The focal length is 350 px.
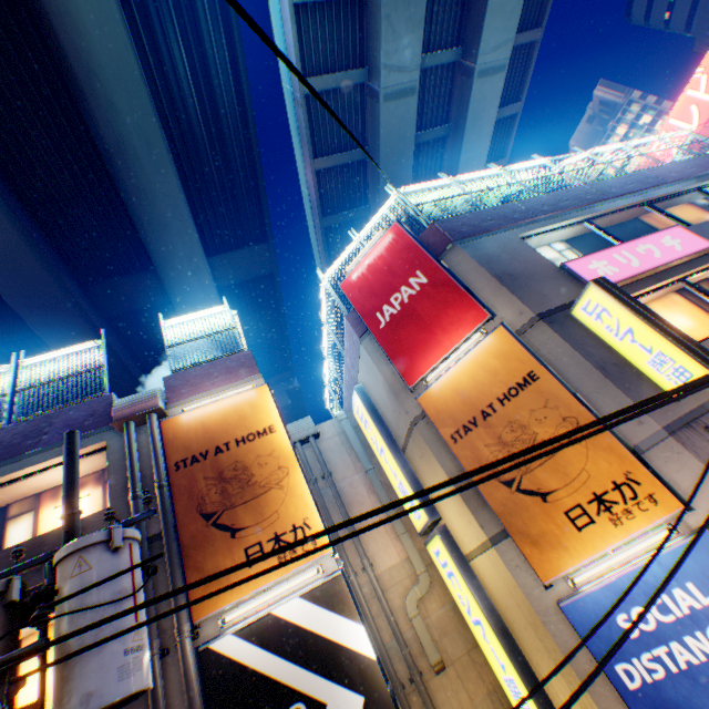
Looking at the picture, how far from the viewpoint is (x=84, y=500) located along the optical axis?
8453 millimetres

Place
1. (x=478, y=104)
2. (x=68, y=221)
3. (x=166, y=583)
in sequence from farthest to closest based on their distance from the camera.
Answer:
1. (x=478, y=104)
2. (x=68, y=221)
3. (x=166, y=583)

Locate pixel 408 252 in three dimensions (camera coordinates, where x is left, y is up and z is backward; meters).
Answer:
(-1.51, 2.87, -9.95)

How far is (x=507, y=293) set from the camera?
8.18 metres

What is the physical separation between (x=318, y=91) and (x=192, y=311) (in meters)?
14.0

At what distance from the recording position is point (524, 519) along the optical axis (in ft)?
22.3

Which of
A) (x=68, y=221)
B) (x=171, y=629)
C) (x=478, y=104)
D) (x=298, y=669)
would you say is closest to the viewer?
(x=298, y=669)

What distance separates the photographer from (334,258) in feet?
81.8

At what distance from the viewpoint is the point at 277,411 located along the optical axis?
28.8 feet

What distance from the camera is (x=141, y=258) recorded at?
20016mm

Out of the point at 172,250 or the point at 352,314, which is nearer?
the point at 352,314

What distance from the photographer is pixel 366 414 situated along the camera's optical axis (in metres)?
11.3

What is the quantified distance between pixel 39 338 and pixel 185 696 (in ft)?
74.0

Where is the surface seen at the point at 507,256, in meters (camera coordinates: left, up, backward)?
(-3.93, 2.51, -9.07)

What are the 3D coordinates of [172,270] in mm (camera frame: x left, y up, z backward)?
(10097, 4634, -19641)

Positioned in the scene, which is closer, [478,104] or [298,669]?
[298,669]

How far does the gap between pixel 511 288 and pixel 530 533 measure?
5.17 meters

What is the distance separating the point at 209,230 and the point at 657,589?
74.7 feet

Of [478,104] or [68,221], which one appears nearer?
[68,221]

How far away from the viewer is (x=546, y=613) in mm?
6426

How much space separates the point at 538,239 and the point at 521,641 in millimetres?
9974

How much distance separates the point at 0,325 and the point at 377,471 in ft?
71.2

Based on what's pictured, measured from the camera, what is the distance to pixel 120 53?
12906mm
